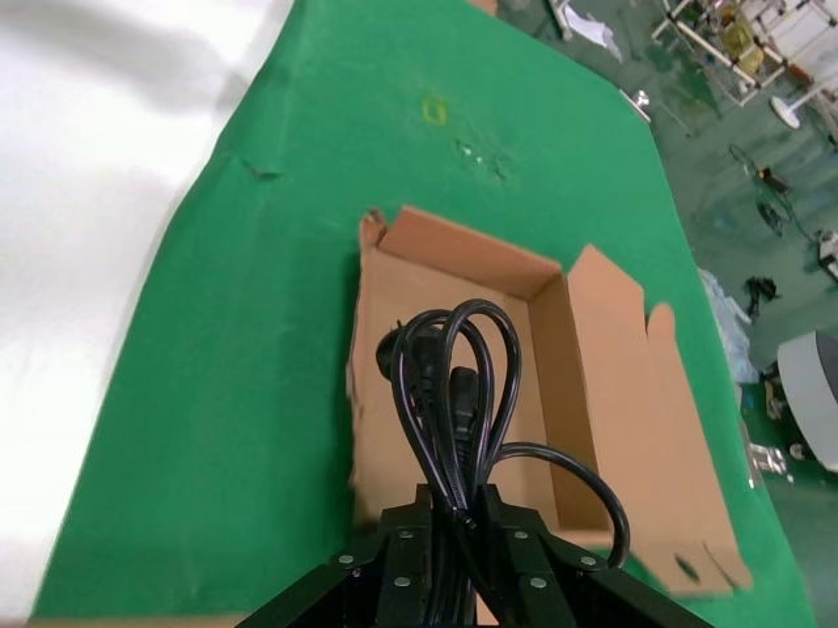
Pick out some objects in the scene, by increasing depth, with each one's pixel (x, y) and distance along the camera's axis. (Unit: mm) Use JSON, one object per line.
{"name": "open cardboard box", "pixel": [605, 389], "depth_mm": 461}
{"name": "clear plastic bag", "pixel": [728, 315], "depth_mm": 2360}

